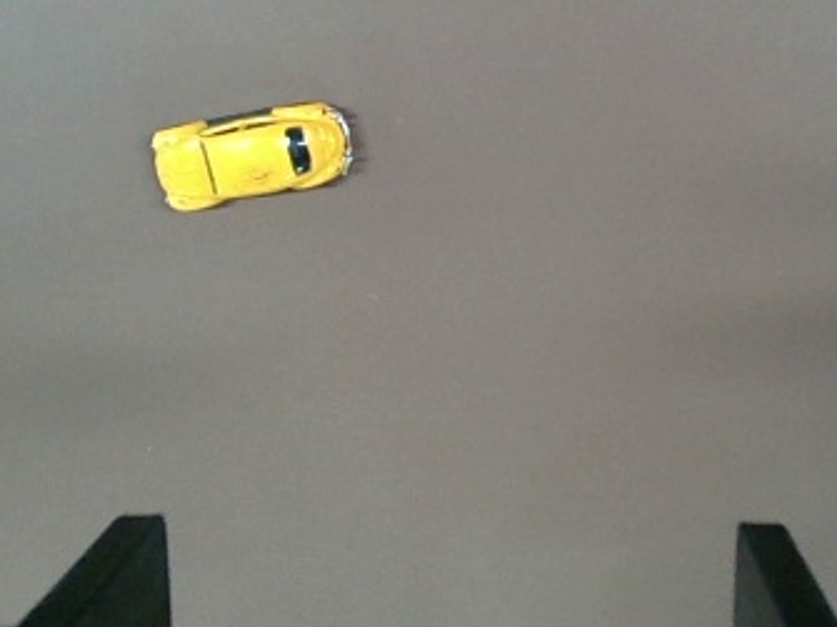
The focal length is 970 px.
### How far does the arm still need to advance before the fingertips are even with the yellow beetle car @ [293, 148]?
0.352 metres in the pointing direction.

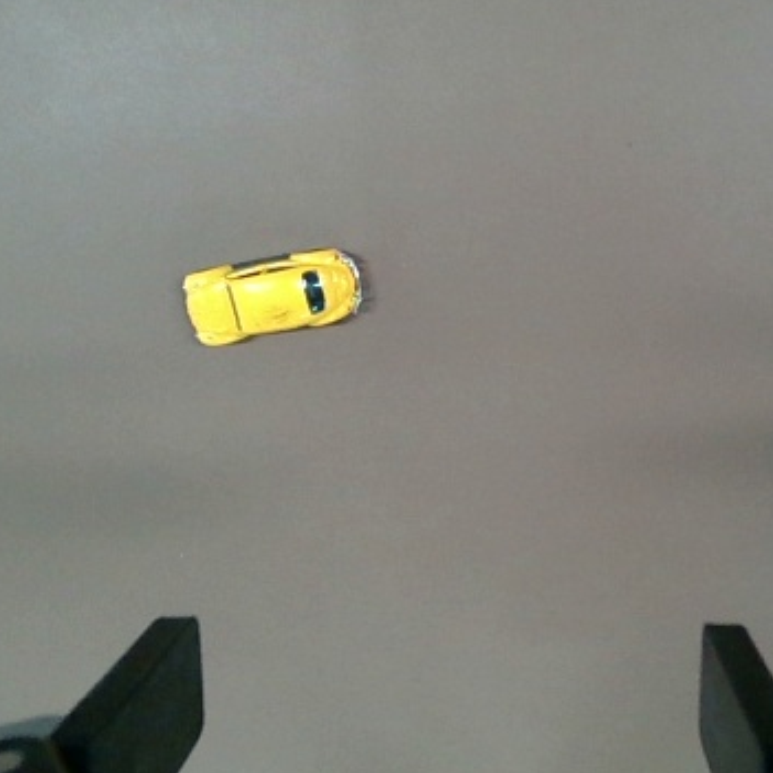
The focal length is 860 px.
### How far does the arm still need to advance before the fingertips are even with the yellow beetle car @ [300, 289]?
0.345 metres in the pointing direction.

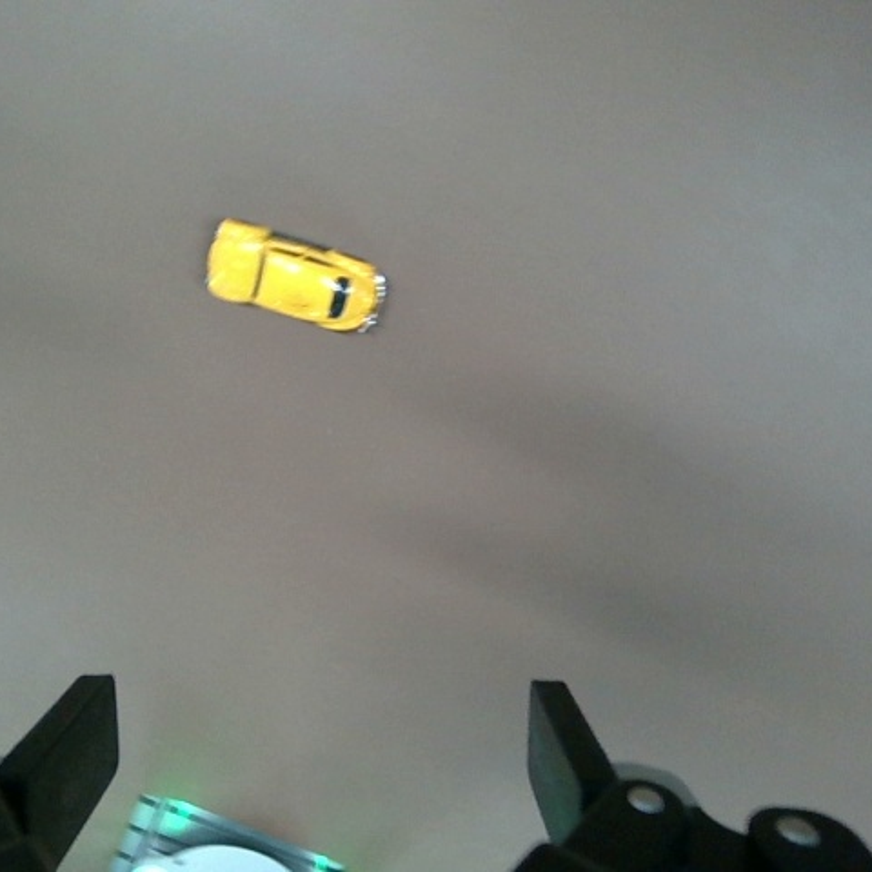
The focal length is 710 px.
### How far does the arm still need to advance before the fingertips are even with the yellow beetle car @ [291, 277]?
0.260 metres in the pointing direction.

